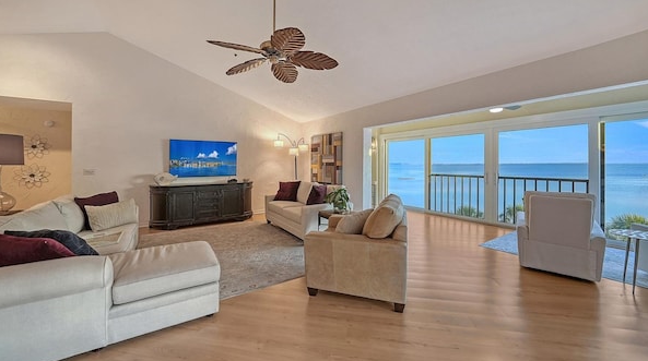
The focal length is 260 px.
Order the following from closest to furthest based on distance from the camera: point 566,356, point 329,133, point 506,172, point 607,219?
point 566,356 → point 607,219 → point 506,172 → point 329,133

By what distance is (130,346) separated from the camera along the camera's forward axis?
1828mm

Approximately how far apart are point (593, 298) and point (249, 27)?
4930 mm

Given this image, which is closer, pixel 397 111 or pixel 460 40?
pixel 460 40

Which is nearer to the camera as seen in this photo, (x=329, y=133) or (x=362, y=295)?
(x=362, y=295)

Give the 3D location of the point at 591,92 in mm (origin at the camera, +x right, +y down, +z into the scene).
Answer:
(2805, -928, 2697)

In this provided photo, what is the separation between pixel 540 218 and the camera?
3.02 meters

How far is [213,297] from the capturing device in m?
2.13

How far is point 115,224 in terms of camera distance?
340 cm

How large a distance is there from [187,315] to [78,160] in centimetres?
444

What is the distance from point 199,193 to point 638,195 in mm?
7152

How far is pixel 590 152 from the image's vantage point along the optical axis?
4081 mm

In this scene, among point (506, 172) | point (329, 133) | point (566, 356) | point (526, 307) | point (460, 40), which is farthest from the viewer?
point (329, 133)

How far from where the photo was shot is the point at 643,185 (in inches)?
145

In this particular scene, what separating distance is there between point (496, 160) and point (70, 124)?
857 cm

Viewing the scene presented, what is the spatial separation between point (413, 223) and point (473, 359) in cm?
391

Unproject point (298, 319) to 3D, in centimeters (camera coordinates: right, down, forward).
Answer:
(-20, 110, 213)

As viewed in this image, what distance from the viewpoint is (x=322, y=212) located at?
406 cm

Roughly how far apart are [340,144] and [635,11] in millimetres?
4419

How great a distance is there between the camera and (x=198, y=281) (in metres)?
2.06

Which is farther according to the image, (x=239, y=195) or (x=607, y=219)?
(x=239, y=195)

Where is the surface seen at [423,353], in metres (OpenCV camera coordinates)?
(0.65, 1.12, 1.72)

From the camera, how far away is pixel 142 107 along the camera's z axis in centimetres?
514
